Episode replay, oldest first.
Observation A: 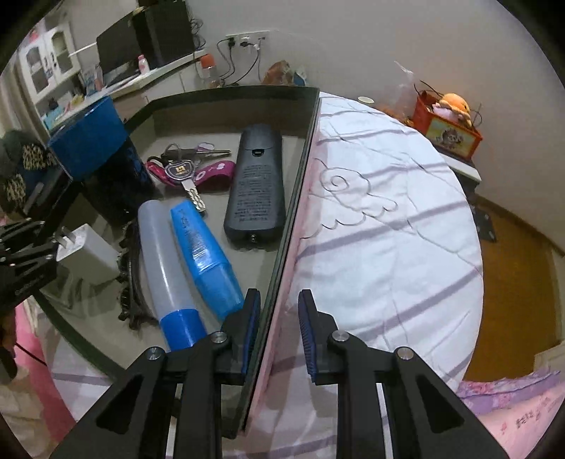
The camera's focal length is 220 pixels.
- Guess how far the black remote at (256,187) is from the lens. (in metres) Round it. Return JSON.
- {"estimate_m": 0.15}
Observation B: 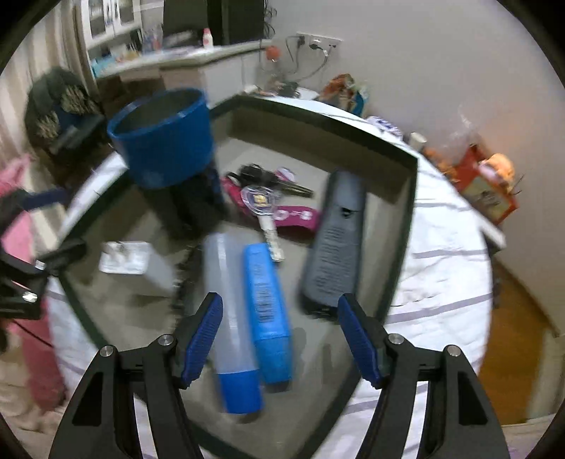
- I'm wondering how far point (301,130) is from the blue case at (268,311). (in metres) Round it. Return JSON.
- {"estimate_m": 0.19}
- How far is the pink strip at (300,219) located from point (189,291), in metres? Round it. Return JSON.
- {"estimate_m": 0.11}
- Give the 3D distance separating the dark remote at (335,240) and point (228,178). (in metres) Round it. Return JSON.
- {"estimate_m": 0.12}
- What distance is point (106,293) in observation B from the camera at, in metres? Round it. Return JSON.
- {"estimate_m": 0.14}
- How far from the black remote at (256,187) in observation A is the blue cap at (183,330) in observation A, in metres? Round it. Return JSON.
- {"estimate_m": 0.11}
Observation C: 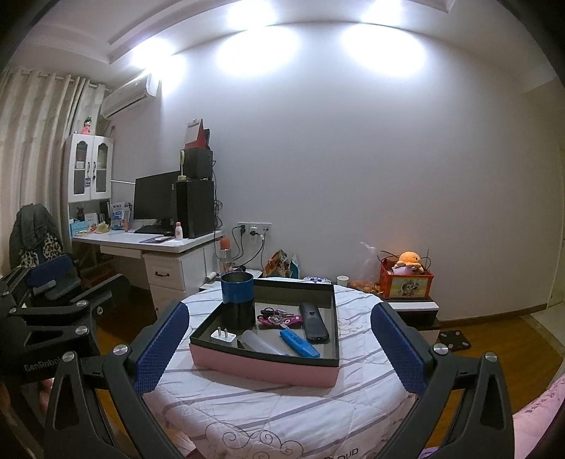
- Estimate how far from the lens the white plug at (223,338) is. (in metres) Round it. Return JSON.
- {"estimate_m": 0.31}
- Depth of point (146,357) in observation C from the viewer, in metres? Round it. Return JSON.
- {"estimate_m": 0.07}
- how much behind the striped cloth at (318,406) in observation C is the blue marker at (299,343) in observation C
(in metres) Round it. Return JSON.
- {"estimate_m": 0.13}
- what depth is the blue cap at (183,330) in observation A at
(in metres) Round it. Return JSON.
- {"estimate_m": 0.10}
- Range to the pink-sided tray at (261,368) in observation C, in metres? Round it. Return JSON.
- {"estimate_m": 0.28}
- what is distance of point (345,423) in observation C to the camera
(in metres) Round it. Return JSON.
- {"estimate_m": 0.19}
